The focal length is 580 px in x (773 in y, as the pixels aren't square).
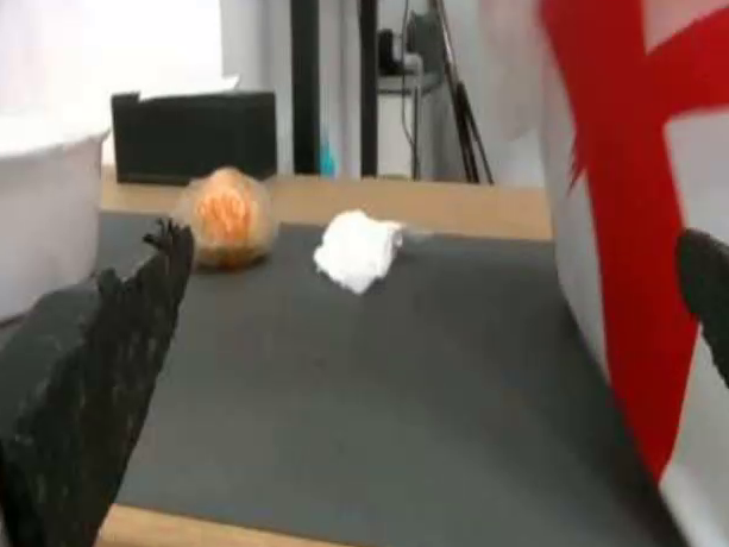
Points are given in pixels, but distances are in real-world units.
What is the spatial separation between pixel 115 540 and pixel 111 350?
0.176 metres

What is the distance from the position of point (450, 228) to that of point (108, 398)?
566mm

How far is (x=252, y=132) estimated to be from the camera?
2.647 feet

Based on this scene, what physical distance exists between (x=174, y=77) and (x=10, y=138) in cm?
39.9

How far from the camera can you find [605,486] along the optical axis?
0.842 feet

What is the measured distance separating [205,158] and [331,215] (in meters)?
0.215

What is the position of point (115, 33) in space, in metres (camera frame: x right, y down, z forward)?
(-0.394, -0.286, 0.921)

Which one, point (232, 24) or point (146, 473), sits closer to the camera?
point (146, 473)

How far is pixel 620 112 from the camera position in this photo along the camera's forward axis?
0.214m

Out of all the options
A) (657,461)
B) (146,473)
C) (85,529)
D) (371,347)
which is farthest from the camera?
(371,347)

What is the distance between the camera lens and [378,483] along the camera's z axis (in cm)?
26.3

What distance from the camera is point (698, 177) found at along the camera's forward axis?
18.7 cm

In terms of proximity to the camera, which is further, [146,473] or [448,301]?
[448,301]

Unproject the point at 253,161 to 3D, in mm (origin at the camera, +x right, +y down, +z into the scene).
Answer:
(-156, -121, 822)

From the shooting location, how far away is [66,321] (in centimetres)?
9.0

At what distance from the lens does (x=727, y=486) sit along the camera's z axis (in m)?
0.191

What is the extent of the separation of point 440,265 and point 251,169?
392 mm

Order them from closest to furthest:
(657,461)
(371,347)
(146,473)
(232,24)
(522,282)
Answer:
(657,461) < (146,473) < (371,347) < (522,282) < (232,24)

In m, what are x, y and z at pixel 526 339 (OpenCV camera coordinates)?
(0.108, 0.033, 0.385)

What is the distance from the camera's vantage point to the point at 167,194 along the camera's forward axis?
2.522 feet

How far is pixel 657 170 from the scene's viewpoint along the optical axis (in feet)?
0.660

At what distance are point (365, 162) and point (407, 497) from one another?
1351mm

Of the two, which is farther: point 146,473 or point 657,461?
point 146,473
